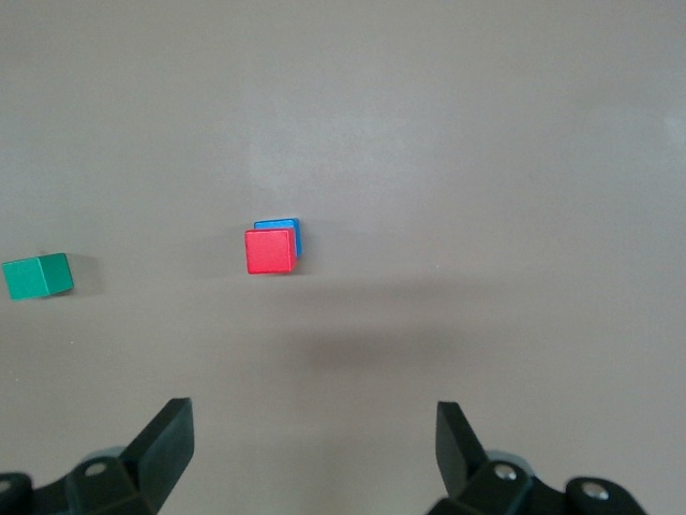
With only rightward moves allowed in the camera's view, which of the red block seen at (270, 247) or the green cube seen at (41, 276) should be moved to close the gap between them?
the green cube

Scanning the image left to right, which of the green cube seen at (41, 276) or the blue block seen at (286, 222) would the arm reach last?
the blue block

